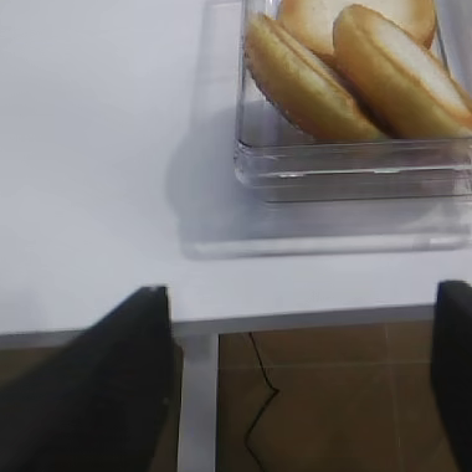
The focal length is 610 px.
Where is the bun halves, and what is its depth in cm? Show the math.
Pixel: (355, 52)
Endpoints: (342, 12), (449, 137)
Span in the image = sqrt((449 - 342)^2 + (137 - 12)^2) = 165 px
True span: about 8.0 cm
Depth = focal length * true span / span in the image = 610 * 8.0 / 165 = 29.6 cm
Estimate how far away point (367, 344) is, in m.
1.117
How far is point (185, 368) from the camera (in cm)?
106.5
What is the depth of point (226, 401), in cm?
107.8
